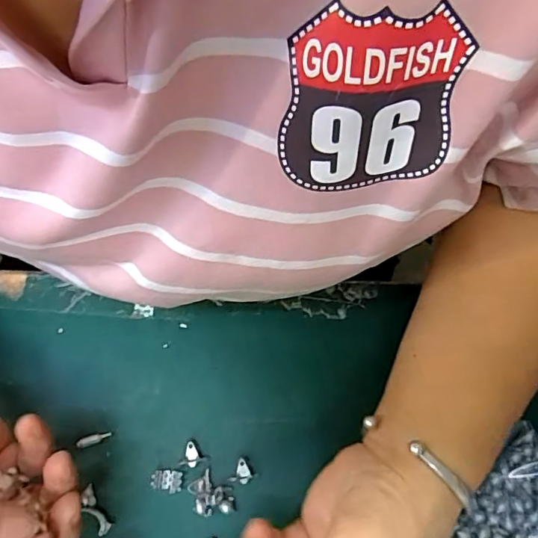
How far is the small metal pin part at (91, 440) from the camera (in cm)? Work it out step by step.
Edges: (75, 445), (112, 433)
Actual span: about 2.3 cm
Span in pixels = sqrt((112 - 75)^2 + (445 - 433)^2) = 39 px
Focal length: about 470 px
Depth = focal length * actual span / span in pixels = 470 * 2.3 / 39 = 27.7 cm
